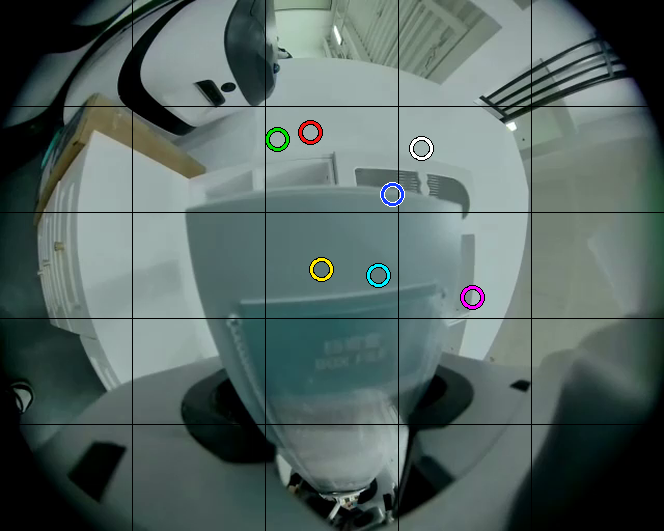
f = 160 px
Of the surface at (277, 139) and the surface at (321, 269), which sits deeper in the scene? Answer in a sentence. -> Between the surface at (277, 139) and the surface at (321, 269), the object deeper in the scene is the surface at (277, 139).
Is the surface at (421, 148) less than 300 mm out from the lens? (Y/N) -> N.
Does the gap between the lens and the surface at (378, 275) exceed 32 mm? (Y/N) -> Y.
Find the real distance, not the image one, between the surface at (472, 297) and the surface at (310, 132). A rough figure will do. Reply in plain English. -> Straight-line distance, the surface at (472, 297) to the surface at (310, 132): 1168 mm.
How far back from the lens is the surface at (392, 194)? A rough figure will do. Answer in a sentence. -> From the viewpoint of this photo, the surface at (392, 194) is 47 mm away.
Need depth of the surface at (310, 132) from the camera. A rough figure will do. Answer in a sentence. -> The surface at (310, 132) has a depth from the camera of 645 mm.
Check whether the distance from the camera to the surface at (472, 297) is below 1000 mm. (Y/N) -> Y.
